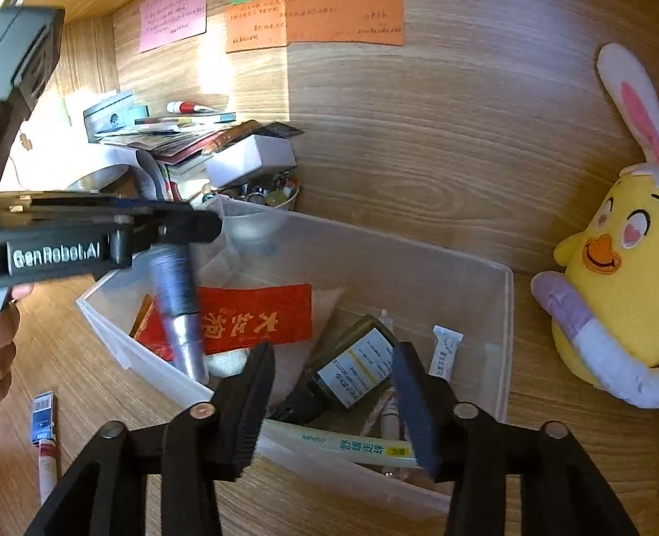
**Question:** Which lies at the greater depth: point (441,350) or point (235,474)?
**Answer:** point (441,350)

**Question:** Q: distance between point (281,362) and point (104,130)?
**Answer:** The distance is about 40.0 cm.

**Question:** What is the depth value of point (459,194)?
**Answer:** It's 29.4 cm away.

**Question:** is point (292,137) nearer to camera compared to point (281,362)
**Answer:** No

